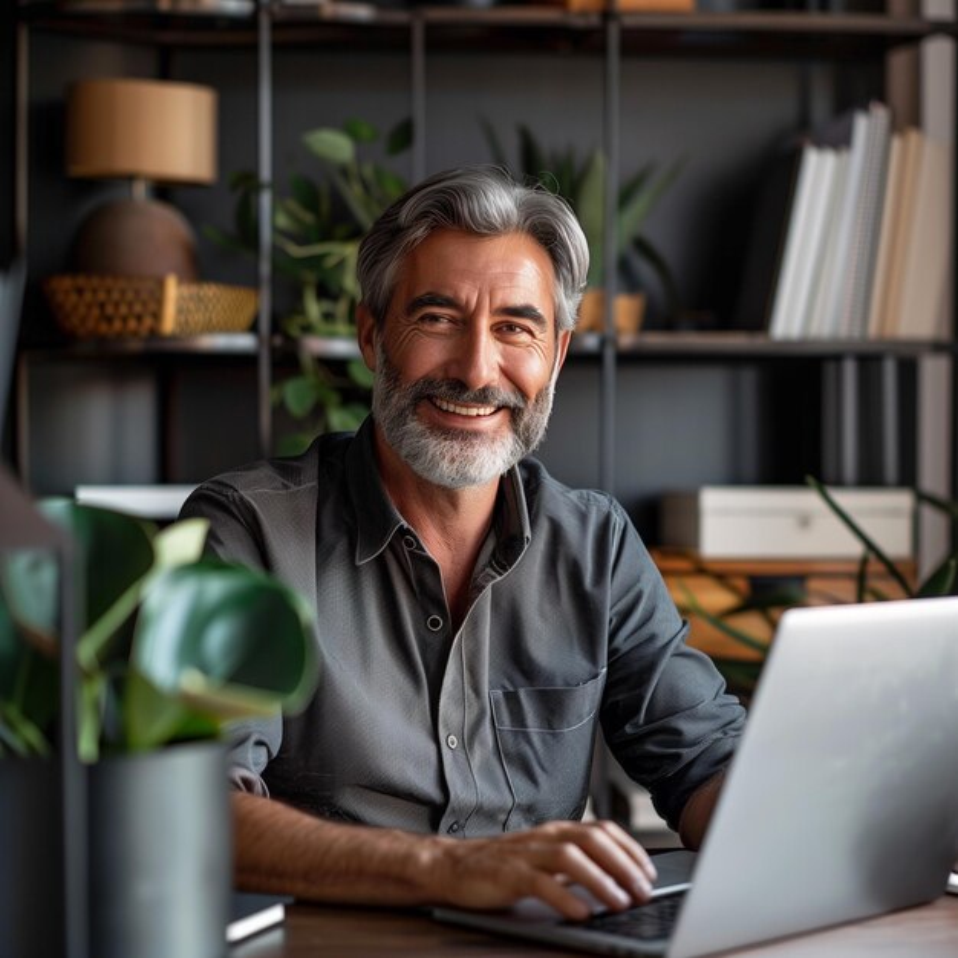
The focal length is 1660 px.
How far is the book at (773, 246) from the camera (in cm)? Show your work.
Endpoints: (791, 140), (746, 330)
Actual size ≈ 37.9 cm
Size in pixels = √((791 − 746)² + (330 − 140)²) = 195 px
Distance from the camera = focal length × actual size / size in pixels = 1660 × 37.9 / 195 = 322.6 cm
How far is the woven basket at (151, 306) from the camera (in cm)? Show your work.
Endpoints: (49, 306), (258, 309)
Actual size ≈ 37.5 cm
Size in pixels = √((258 − 49)² + (309 − 306)²) = 209 px
Distance from the camera = focal length × actual size / size in pixels = 1660 × 37.5 / 209 = 297.8 cm
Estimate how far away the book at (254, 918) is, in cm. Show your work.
Endpoints: (228, 918), (285, 918)
Actual size ≈ 3.9 cm
Size in pixels = 285 − 228 = 57 px
Distance from the camera = focal length × actual size / size in pixels = 1660 × 3.9 / 57 = 113.6 cm
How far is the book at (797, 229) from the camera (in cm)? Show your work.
Endpoints: (812, 145), (774, 336)
Actual size ≈ 36.6 cm
Size in pixels = √((812 − 774)² + (336 − 145)²) = 195 px
Distance from the camera = focal length × actual size / size in pixels = 1660 × 36.6 / 195 = 311.6 cm
